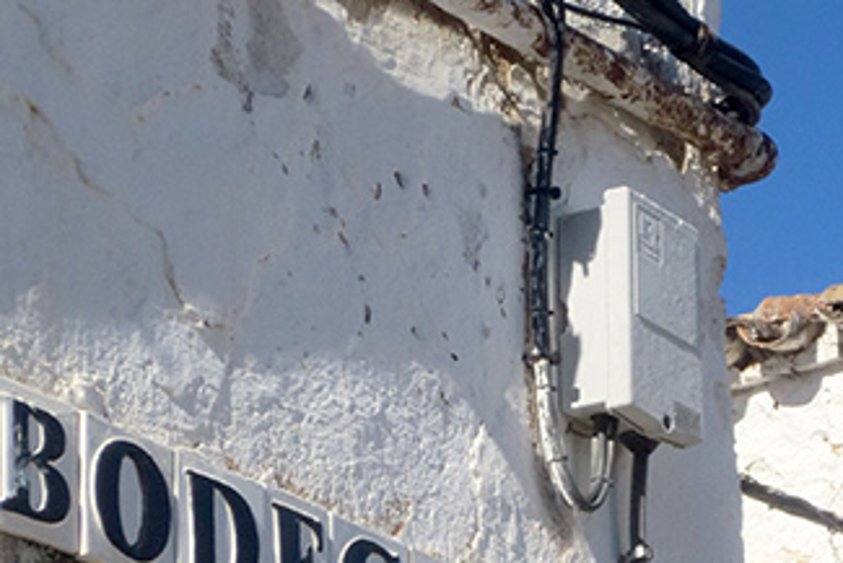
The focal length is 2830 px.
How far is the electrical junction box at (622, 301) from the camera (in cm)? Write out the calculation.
Endpoints: (627, 188), (633, 431)
Actual size ≈ 37.1 cm
Size in pixels = √((633 - 627)² + (431 - 188)²) = 243 px
Depth = focal length · actual size / size in pixels = 2830 · 37.1 / 243 = 432.1 cm
